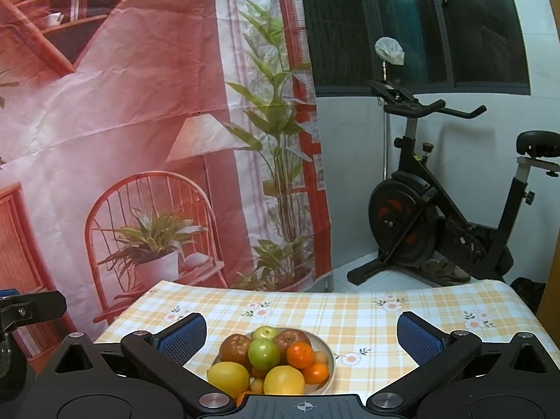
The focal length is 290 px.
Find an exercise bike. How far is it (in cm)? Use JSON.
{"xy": [416, 221], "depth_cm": 135.7}
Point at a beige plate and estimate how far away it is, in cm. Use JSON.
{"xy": [322, 386], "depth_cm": 39.1}
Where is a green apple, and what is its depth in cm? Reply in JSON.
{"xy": [263, 353], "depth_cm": 38.6}
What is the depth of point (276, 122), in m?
0.96
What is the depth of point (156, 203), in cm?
75.3
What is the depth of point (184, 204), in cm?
81.6
